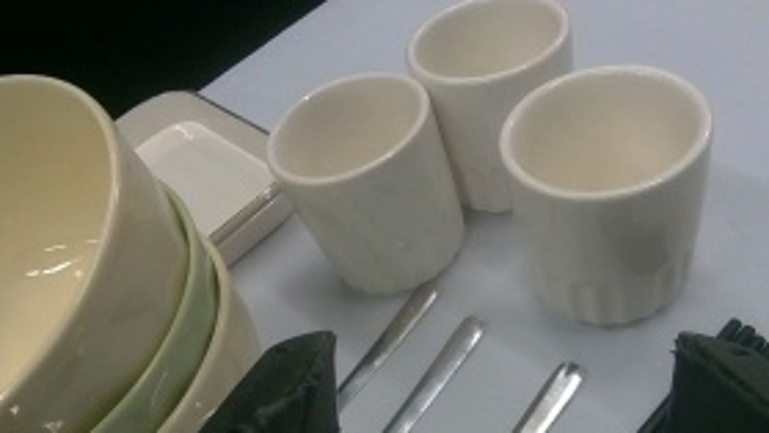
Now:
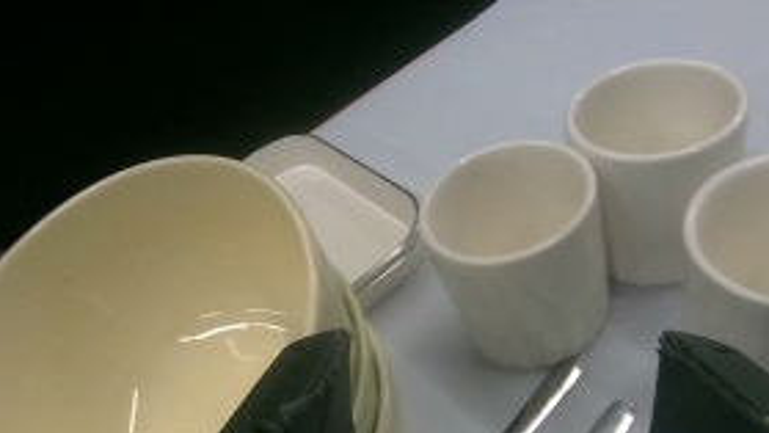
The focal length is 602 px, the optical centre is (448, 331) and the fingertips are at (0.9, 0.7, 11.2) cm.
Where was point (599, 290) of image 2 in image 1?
[452, 217]
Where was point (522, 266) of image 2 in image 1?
[365, 188]
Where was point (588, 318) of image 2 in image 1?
[441, 243]
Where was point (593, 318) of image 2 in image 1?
[448, 243]
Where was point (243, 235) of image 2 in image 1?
[79, 161]
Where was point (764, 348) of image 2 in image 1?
[585, 250]
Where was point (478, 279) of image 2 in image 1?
[329, 208]
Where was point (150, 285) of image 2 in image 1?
out of view
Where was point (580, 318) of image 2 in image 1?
[431, 242]
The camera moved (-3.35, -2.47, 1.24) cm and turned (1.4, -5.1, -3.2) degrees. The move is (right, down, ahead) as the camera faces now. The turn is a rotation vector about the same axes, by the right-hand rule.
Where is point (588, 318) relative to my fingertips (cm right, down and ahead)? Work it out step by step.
In image 1: (441, 243)
Lens distortion: small
With the camera's turn undone = (441, 243) rotated by (-1.4, 5.1, 3.2) degrees = (499, 259)
Shift in x = 499 − 588 = -89 px
Pixels from centre = 499 − 448 = 51 px
Depth = (focal length × move right − pixels from centre × move ahead) ÷ shift = (602 × (-3.35) − 51 × 1.24) ÷ (-89) = (-2016.7 − 63.24) ÷ (-89) = -2079.94 ÷ (-89) = 23.4 cm
Right of the camera = (x − centre x) × depth ÷ focal length = (588 − 448) × 23.4 ÷ 602 = 5.4 cm
Down from the camera = (y − centre y) × depth ÷ focal length = (318 − 331) × 23.4 ÷ 602 = -0.5 cm
Offset = (right, down, depth) − fingertips = (5.4, -0.5, 23.4) − (0.9, 0.7, 11.2) = (4.5, -1.2, 12.2) cm
Would closing now pinch that exact spot? no
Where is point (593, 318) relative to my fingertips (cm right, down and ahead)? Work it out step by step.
In image 1: (448, 243)
Lens distortion: small
With the camera's turn undone = (448, 243) rotated by (-1.4, 5.1, 3.2) degrees = (506, 259)
Shift in x = 506 − 593 = -87 px
Pixels from centre = 506 − 448 = 58 px
Depth = (focal length × move right − pixels from centre × move ahead) ÷ shift = (602 × (-3.35) − 58 × 1.24) ÷ (-87) = (-2016.7 − 71.92) ÷ (-87) = -2088.62 ÷ (-87) = 24.0 cm
Right of the camera = (x − centre x) × depth ÷ focal length = (593 − 448) × 24.0 ÷ 602 = 5.8 cm
Down from the camera = (y − centre y) × depth ÷ focal length = (318 − 331) × 24.0 ÷ 602 = -0.5 cm
Offset = (right, down, depth) − fingertips = (5.8, -0.5, 24.0) − (0.9, 0.7, 11.2) = (4.9, -1.2, 12.8) cm
Would closing now pinch that exact spot? no
